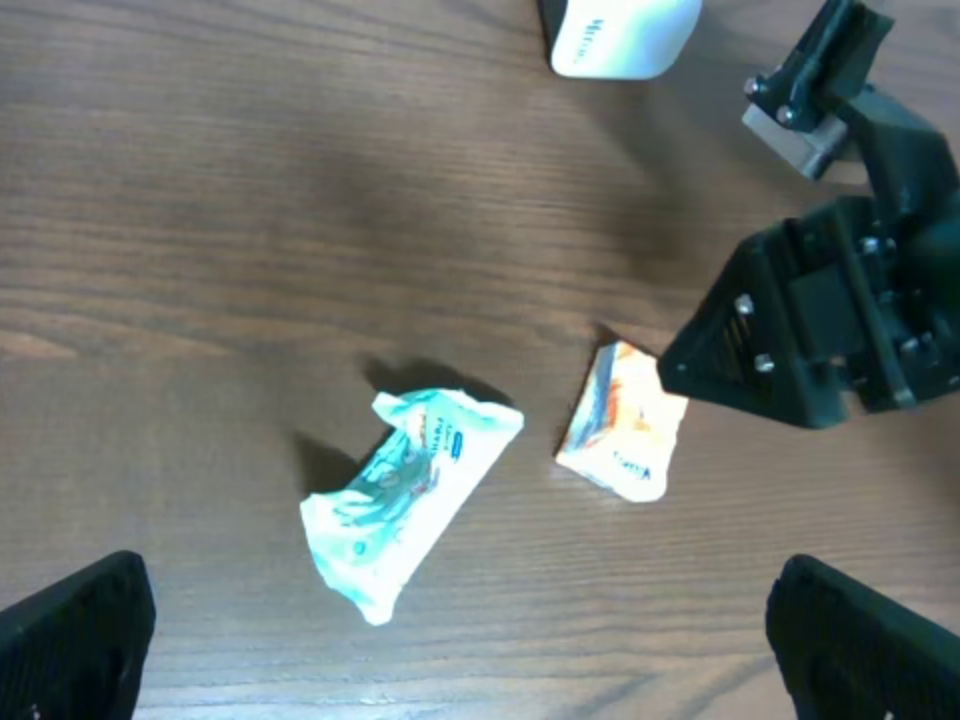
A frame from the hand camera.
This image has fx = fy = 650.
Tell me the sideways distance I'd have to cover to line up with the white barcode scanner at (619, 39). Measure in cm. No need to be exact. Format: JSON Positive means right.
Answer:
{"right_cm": 10}
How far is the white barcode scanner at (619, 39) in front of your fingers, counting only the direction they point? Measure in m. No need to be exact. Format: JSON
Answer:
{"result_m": 0.38}
